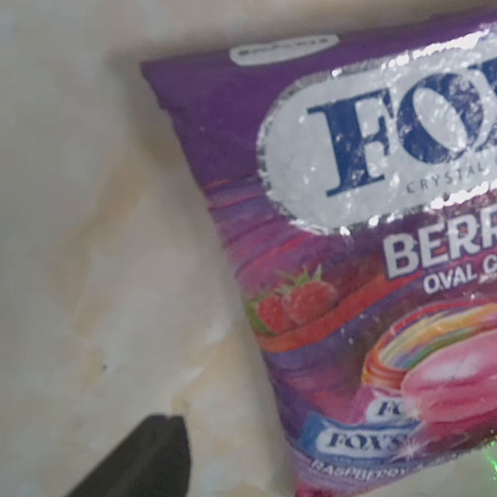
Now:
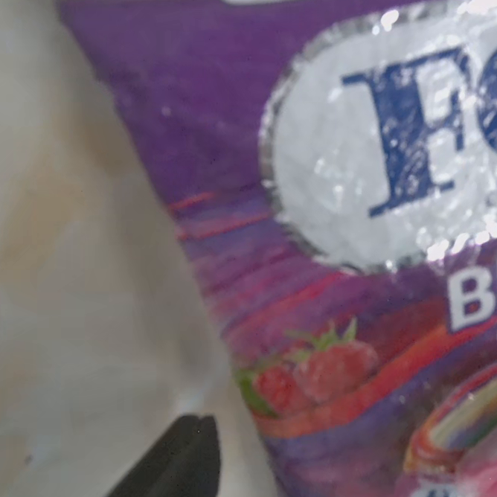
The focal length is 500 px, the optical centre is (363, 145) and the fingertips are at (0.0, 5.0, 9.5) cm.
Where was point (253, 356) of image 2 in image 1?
[255, 290]
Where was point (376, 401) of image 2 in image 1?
[338, 326]
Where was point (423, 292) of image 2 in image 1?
[366, 248]
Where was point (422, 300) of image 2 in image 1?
[366, 254]
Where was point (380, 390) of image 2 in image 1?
[341, 319]
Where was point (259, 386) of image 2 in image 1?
[259, 312]
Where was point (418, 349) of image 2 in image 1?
[366, 289]
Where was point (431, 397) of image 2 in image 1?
[377, 327]
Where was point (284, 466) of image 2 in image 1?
[278, 376]
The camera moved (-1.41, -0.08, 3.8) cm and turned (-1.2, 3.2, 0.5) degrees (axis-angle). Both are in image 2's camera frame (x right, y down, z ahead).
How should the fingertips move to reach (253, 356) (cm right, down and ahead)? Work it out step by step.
Match in image 1: (255, 290)
Lens distortion: small
Corrected for the turn = (255, 290) rotated by (1.2, -3.2, -0.5) degrees = (227, 282)
Shift in y = 282 − 356 = -74 px
Pixels from centre = 282 − 145 = 137 px
Depth = (focal length × move down − pixels from centre × move ahead) ÷ shift = (500 × (-0.08) − 137 × 3.8) ÷ (-74) = (-40 − 520.6) ÷ (-74) = -560.6 ÷ (-74) = 7.6 cm
Right of the camera ≈ -1.7 cm
Down from the camera ≈ 3.0 cm
Offset = (right, down, depth) − fingertips = (-1.7, 3.0, 7.6) − (0.0, 5.0, 9.5) = (-1.7, -2.0, -1.9) cm
Between the fingers? no
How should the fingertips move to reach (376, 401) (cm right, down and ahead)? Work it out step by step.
Match in image 1: (338, 326)
Lens distortion: small
Corrected for the turn = (338, 326) rotated by (1.2, -3.2, -0.5) degrees = (312, 315)
Shift in y = 315 − 401 = -86 px
Pixels from centre = 315 − 145 = 170 px
Depth = (focal length × move down − pixels from centre × move ahead) ÷ shift = (500 × (-0.08) − 170 × 3.8) ÷ (-86) = (-40 − 646) ÷ (-86) = -686 ÷ (-86) = 8.0 cm
Right of the camera ≈ 0.2 cm
Down from the camera ≈ 3.8 cm
Offset = (right, down, depth) − fingertips = (0.2, 3.8, 8.0) − (0.0, 5.0, 9.5) = (0.2, -1.2, -1.5) cm
Between the fingers? maybe
